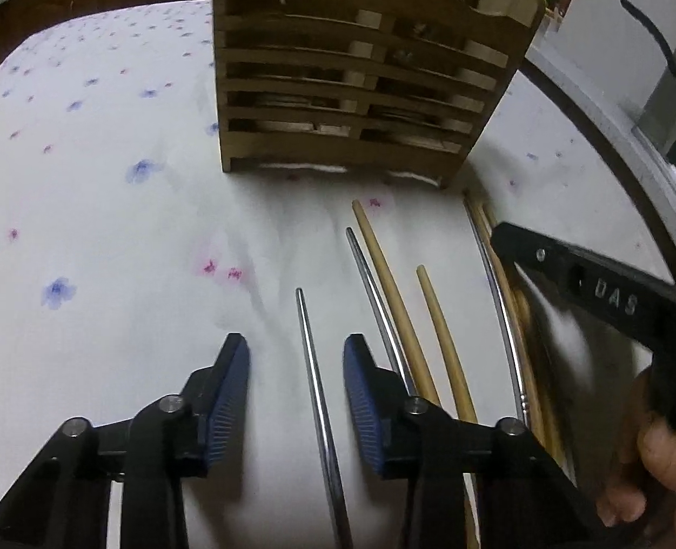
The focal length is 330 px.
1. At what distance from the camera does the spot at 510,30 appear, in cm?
Somewhere near 10.7 cm.
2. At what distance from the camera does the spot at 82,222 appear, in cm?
About 12.8 cm.
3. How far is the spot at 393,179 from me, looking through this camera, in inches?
Around 7.5 in.
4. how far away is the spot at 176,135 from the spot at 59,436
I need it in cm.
Close to 17.5 cm.
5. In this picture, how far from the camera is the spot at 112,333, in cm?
About 10.9 cm.
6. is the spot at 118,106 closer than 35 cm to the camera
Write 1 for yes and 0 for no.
1
